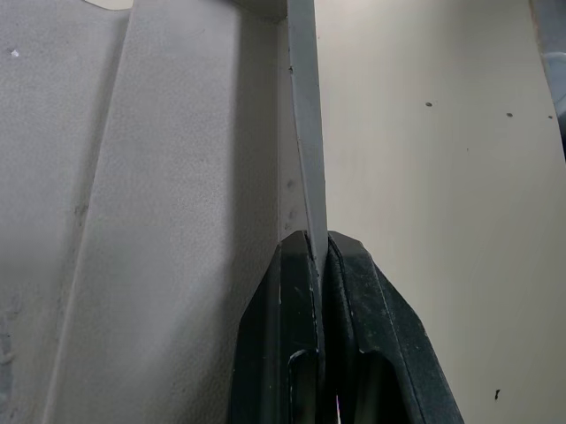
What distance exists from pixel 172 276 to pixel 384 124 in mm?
109

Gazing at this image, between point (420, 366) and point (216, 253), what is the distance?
2.36 inches

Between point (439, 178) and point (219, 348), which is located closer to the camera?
point (219, 348)

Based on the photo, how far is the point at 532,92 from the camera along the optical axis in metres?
0.167

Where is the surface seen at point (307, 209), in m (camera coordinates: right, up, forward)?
(0.006, 0.001, 0.084)

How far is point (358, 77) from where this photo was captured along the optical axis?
0.157 metres

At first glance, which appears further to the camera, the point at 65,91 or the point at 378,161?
the point at 378,161

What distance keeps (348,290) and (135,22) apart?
11.8 cm

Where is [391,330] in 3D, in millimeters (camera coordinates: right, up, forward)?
(19, -21, 61)

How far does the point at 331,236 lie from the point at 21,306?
3.03 inches

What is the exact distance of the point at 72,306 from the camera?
0.082 metres

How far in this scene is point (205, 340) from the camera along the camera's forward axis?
0.284 feet

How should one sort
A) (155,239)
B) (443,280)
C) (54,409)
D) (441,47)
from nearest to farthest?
(54,409) → (155,239) → (443,280) → (441,47)

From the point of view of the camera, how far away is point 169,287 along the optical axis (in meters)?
0.090

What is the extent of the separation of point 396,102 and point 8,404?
0.165 m

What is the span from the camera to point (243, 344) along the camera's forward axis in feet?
0.199

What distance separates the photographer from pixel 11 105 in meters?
0.108

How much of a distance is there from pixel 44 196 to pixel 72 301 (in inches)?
1.33

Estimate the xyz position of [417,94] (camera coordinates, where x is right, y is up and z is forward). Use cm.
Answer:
(6.2, 5.5, 15.8)

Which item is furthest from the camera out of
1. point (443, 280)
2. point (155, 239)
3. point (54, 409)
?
point (443, 280)

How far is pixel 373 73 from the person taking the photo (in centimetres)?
15.9

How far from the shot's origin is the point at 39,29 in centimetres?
12.1

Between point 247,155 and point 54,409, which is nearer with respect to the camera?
point 54,409
